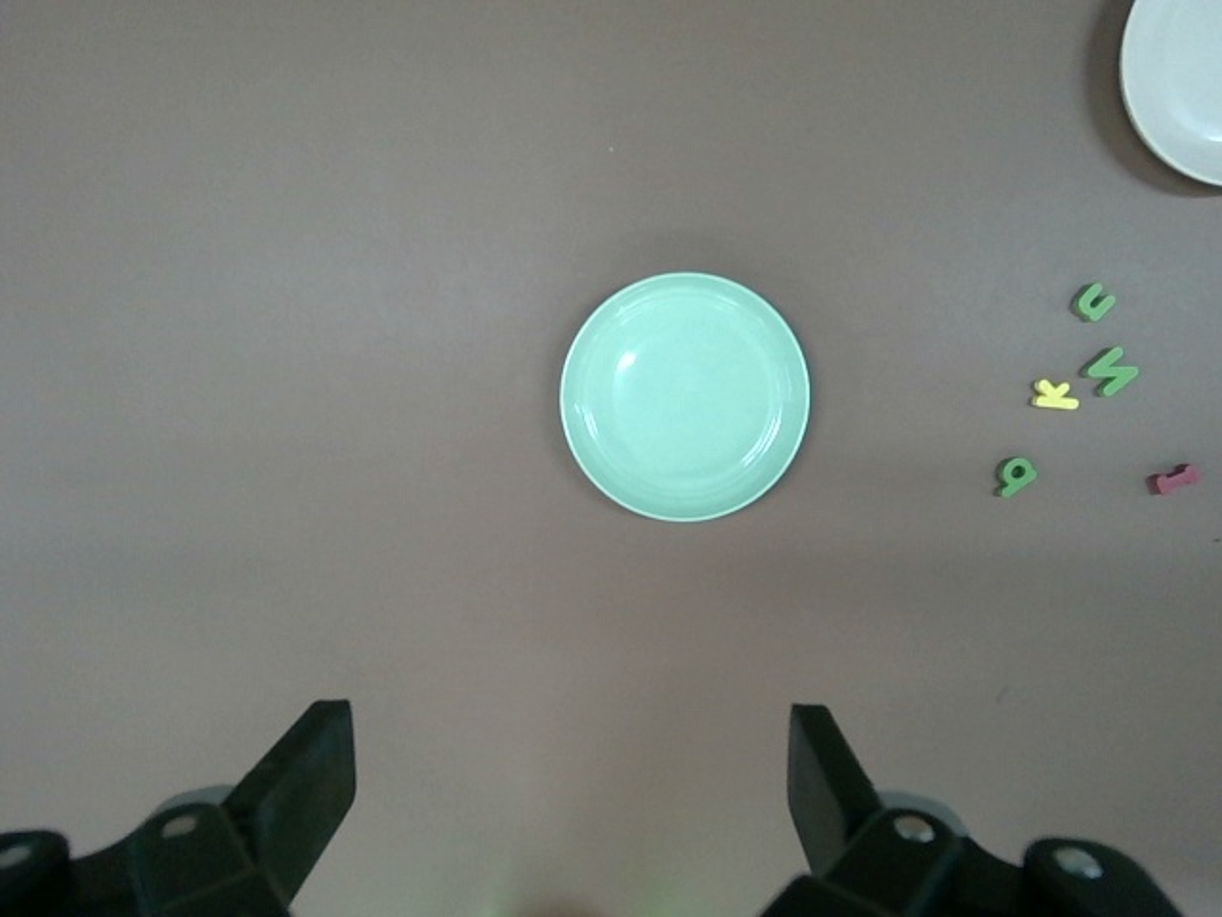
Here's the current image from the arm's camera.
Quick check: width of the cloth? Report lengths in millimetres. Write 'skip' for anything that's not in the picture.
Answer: skip
